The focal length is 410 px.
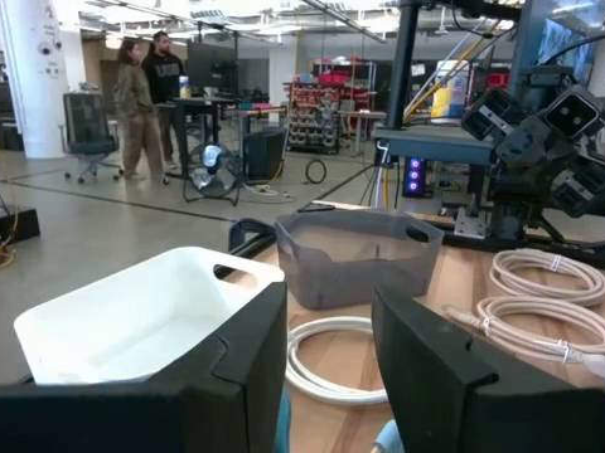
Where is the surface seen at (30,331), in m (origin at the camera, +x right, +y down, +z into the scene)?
(-0.199, 0.077, 0.291)

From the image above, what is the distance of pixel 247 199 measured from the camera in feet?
13.791

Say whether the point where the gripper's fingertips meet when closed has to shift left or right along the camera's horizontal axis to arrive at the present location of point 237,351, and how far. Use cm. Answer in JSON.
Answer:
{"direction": "left", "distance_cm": 1.9}

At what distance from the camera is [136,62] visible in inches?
161.38

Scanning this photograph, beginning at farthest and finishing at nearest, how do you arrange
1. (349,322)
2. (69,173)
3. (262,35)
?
(262,35)
(69,173)
(349,322)

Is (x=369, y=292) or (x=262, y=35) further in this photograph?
(x=262, y=35)

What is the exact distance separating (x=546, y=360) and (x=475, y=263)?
0.249 metres

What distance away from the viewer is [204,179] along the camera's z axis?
4291 millimetres

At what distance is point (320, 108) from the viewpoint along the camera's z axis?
5.408m

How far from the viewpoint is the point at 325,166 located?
541.8 cm

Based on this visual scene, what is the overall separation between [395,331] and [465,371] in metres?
0.025

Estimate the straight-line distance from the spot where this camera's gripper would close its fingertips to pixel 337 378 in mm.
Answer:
291

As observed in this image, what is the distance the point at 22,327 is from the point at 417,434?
12.32 inches

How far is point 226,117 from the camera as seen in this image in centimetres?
488.0

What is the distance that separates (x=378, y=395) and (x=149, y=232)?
317.9 centimetres

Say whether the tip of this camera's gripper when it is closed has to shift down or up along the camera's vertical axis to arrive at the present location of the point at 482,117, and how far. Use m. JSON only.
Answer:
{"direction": "up", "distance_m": 0.159}

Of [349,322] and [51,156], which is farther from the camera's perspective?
[51,156]

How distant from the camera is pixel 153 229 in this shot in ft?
10.750

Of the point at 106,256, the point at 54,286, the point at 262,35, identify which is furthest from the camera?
the point at 262,35

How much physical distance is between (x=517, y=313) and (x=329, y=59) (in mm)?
5342

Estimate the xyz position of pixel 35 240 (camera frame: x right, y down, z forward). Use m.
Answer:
(-2.002, 0.108, 3.001)

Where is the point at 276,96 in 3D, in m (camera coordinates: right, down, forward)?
(-0.353, -1.763, 5.534)

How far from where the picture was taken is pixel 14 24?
4.558 m

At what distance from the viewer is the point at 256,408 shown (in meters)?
0.067

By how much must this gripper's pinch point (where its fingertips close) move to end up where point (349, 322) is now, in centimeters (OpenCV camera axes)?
(4.4, 8.5, 33.8)

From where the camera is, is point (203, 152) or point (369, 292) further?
point (203, 152)

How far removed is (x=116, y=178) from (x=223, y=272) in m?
4.958
